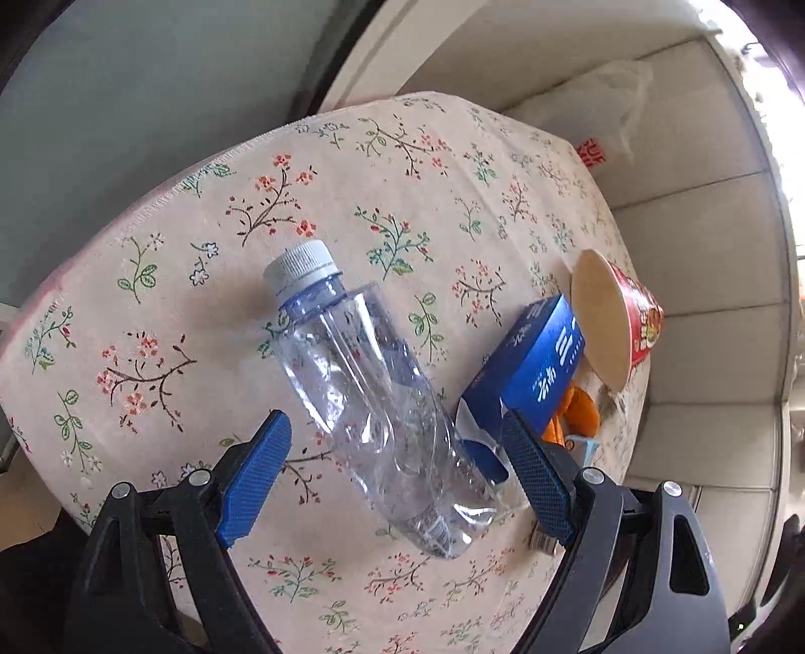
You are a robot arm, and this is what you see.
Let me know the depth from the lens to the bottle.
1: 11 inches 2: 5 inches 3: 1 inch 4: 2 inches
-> 2
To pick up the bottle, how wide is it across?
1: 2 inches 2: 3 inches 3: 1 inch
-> 1
